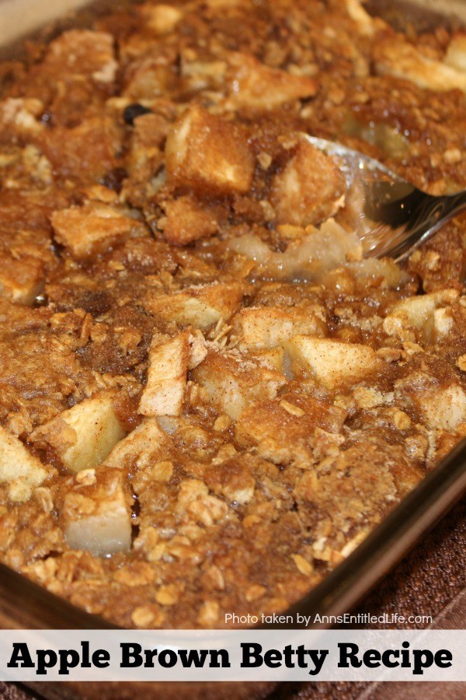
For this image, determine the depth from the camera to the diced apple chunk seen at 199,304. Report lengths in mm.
approximately 371 mm

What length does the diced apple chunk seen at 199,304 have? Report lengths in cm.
approximately 2.9 cm

